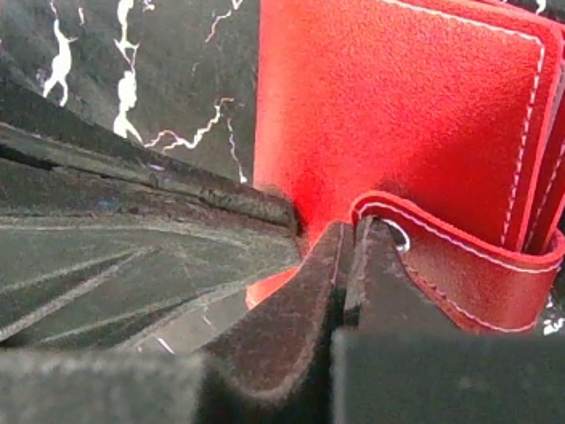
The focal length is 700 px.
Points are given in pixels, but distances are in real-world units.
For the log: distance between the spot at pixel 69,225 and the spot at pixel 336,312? 0.068 metres
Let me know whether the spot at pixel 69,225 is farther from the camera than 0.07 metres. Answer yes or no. yes
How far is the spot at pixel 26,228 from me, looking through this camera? 0.137 metres
